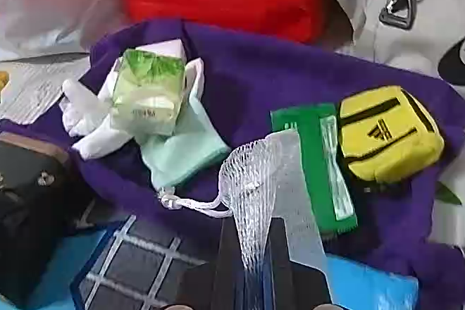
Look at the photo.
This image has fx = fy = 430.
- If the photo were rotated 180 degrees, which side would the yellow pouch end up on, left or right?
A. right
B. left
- B. left
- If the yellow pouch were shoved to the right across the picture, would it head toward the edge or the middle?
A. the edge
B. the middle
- A. the edge
